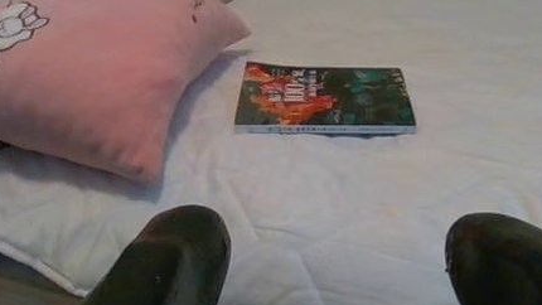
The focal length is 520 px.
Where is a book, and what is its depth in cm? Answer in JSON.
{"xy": [330, 100], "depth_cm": 59.3}
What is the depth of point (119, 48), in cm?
49.3
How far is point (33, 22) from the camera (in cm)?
48.4
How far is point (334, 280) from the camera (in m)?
0.416
